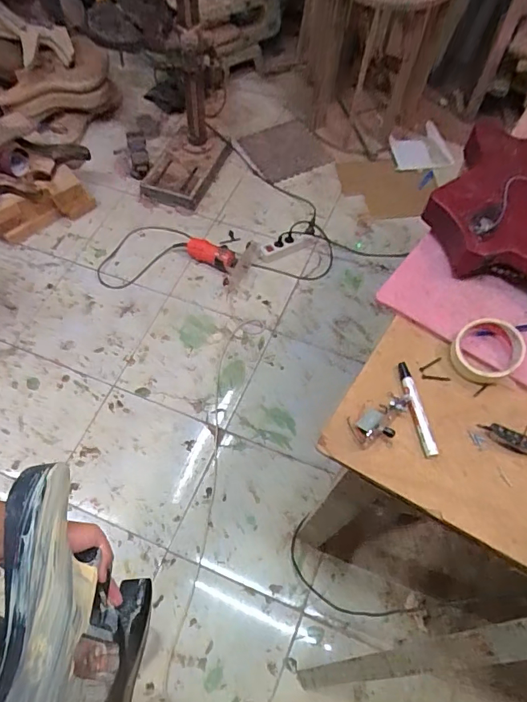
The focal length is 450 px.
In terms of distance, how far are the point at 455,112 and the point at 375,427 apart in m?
1.992

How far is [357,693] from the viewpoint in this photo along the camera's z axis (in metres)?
0.983

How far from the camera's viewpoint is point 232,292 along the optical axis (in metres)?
1.630

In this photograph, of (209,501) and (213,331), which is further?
(213,331)

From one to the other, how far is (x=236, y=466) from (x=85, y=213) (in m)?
1.121

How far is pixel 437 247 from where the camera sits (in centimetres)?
79.6

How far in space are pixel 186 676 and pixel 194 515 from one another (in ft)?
1.350

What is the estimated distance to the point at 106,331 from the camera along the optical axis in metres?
1.537

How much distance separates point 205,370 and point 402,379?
0.906m

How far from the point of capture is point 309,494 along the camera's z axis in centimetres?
128.2

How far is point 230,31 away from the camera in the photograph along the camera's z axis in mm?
2141

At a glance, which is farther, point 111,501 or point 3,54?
point 3,54

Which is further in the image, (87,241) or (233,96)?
(233,96)

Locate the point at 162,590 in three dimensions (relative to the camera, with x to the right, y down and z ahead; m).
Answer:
(-0.269, 0.644, 1.088)

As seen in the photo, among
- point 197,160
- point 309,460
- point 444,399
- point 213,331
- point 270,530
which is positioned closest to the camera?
point 444,399

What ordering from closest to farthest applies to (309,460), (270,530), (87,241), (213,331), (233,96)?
(270,530), (309,460), (213,331), (87,241), (233,96)

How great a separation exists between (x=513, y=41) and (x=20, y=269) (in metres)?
1.904

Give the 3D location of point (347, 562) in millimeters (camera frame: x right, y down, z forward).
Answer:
(228, 589, 1182)

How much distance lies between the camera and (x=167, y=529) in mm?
1191

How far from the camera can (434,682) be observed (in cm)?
101.2

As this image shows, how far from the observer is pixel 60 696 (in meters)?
0.329

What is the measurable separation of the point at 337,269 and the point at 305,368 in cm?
41.9

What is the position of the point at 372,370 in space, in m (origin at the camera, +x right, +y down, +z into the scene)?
(0.154, 0.037, 0.680)
